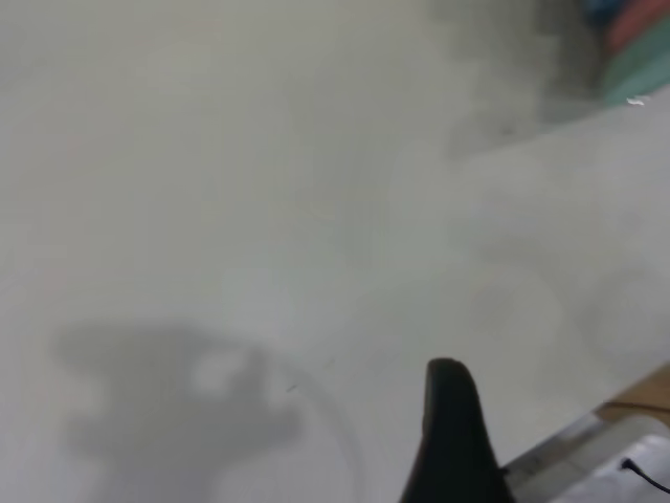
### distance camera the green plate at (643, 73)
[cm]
54.1 cm

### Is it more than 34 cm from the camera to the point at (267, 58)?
yes

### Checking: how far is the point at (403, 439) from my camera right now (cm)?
50.0 cm

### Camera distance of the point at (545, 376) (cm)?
53.2 cm

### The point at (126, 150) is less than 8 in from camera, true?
no

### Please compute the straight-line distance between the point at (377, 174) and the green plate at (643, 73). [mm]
242 mm

